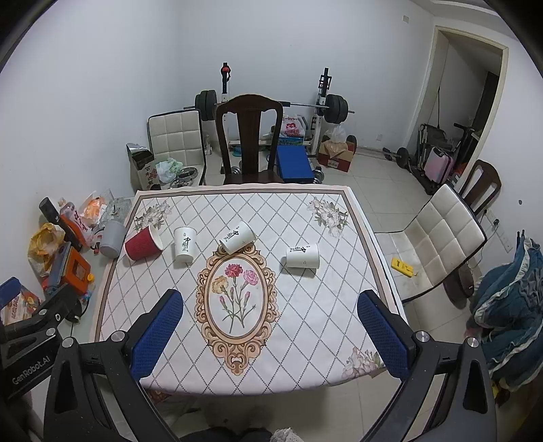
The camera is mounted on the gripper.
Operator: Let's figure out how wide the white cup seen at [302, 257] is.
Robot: Around 6.3 centimetres
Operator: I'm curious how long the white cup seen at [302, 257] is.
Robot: Around 9.1 centimetres
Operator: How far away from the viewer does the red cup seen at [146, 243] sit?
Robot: Around 53.4 centimetres
